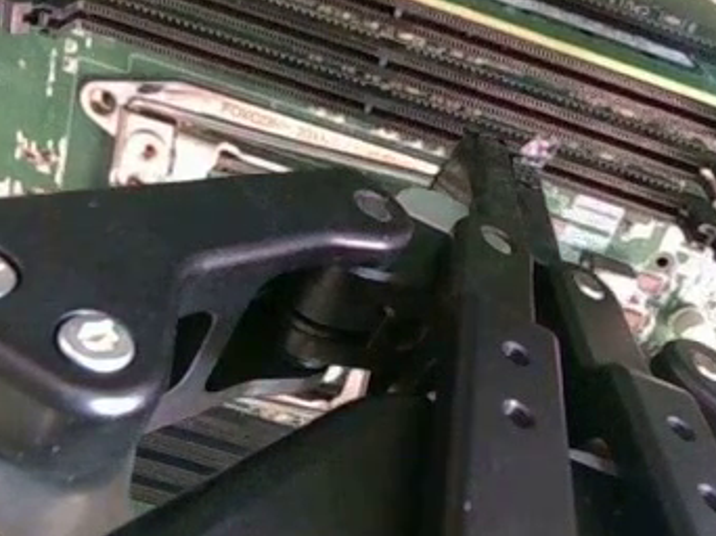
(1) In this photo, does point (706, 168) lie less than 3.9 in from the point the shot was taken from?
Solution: Nope
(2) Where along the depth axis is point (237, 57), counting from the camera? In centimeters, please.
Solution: It's about 16.4 cm away.
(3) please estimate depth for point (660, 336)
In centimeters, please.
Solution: The depth is 19.0 cm.
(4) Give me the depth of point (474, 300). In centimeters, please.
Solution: The camera is 10.0 cm from point (474, 300).
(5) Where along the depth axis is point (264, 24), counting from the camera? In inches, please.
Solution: About 6.3 in.
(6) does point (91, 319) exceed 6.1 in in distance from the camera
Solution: Nope
